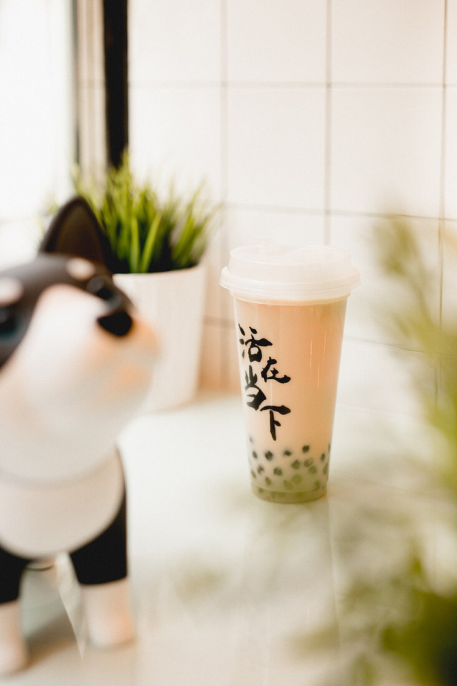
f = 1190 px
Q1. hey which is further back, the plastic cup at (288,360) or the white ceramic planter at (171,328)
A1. white ceramic planter

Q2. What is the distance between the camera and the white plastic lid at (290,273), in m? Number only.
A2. 0.80

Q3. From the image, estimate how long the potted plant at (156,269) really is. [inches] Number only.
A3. 8

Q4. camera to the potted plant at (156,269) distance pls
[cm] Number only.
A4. 100

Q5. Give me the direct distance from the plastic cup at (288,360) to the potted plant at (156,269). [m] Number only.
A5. 0.22

